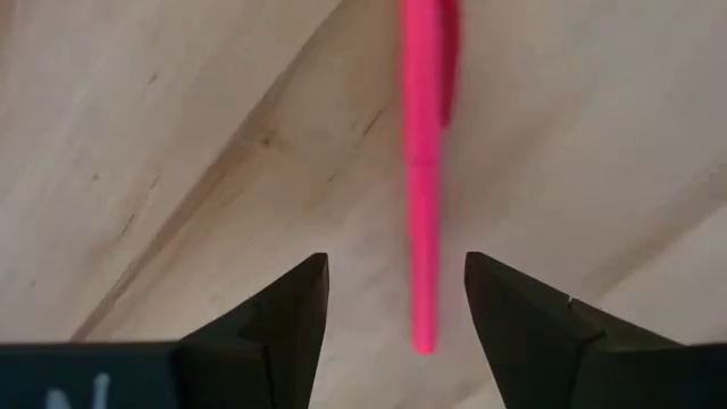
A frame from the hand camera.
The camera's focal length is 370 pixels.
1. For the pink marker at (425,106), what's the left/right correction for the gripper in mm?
Measured sideways from the fingers, the position of the pink marker at (425,106) is 8 millimetres to the right.
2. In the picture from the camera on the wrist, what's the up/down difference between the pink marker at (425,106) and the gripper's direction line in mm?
The up/down offset of the pink marker at (425,106) from the tool axis, in the end effector's frame, is 46 millimetres up.
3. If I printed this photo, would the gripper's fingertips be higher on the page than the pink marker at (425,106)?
No.
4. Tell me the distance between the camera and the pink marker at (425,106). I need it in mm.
The depth of the pink marker at (425,106) is 112 millimetres.
